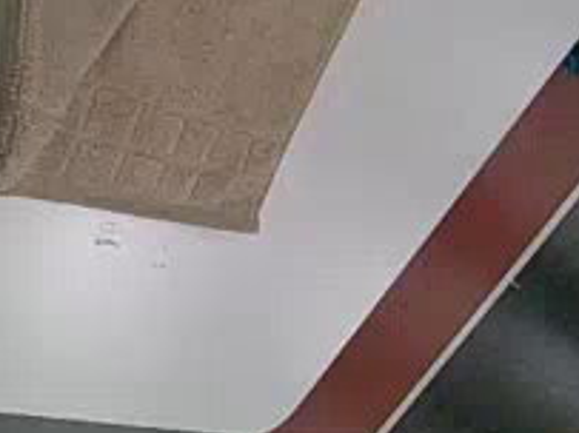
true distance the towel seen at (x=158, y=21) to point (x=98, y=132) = 68 mm
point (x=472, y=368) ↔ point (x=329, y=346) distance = 2963 mm
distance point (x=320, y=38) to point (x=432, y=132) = 172 mm
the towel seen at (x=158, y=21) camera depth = 309 mm
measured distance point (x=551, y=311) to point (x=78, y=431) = 2767 mm
